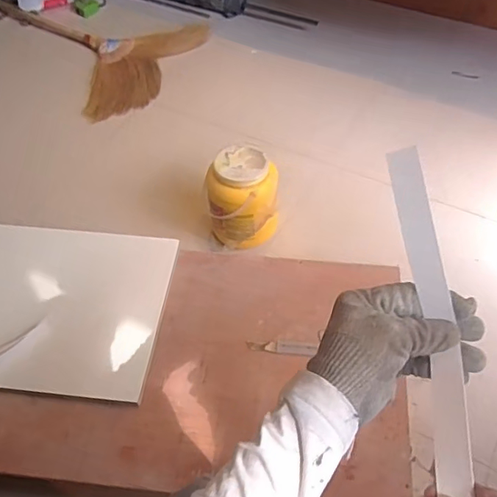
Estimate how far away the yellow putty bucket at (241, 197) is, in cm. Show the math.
Edge pixels: (240, 145), (240, 250)
Actual span ~ 23.8 cm
Span in pixels = 250 - 145 = 105 px
Focal length ~ 500 px
Distance from the camera = focal length * actual span / span in pixels = 500 * 23.8 / 105 = 113.3 cm
